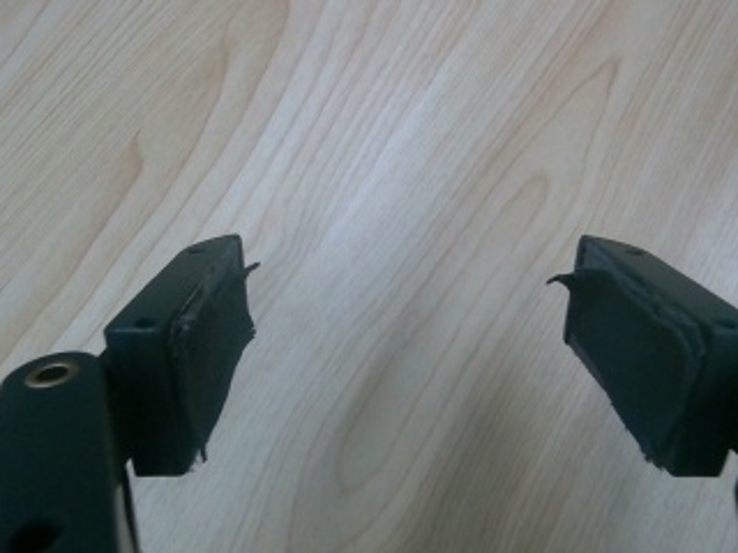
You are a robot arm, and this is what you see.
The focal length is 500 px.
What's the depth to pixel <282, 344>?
approximately 14.4cm
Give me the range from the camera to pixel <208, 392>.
approximately 8.4cm
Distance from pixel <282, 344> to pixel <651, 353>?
approximately 9.6cm
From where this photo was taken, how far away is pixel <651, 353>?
approximately 7.9cm
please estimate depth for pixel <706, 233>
approximately 13.9cm
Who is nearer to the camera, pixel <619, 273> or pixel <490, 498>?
pixel <619, 273>
